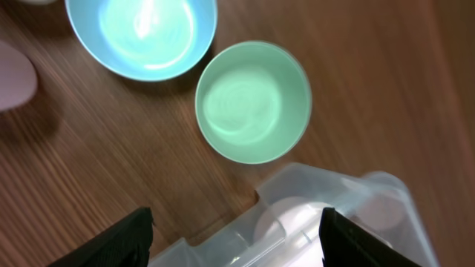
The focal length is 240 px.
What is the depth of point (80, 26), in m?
0.199
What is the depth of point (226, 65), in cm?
25.6
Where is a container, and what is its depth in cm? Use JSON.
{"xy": [230, 247], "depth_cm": 29.3}
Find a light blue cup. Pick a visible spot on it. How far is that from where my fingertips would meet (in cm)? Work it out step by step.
Where the fingertips would meet: at (235, 219), depth ≈ 9.5 cm
Light blue cup: at (145, 36), depth ≈ 24.5 cm
Ahead = object depth - fingertip depth = 24.5 - 9.5 = 15.0 cm
Right of the fingertips ≈ -9.3 cm
Down from the fingertips ≈ -13.3 cm
Straight-line distance = sqrt(ahead^2 + right^2 + down^2) = sqrt(15.0^2 + (-9.3)^2 + (-13.3)^2) = 22.1 cm
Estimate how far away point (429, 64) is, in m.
0.351
